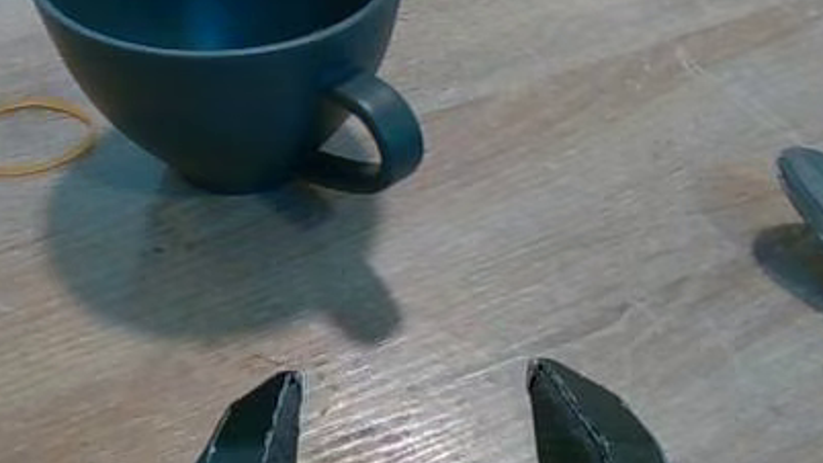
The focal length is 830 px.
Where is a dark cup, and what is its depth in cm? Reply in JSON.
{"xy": [218, 1], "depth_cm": 25.3}
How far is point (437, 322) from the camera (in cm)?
21.2
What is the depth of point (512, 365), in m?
0.203
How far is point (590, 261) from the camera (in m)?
0.225
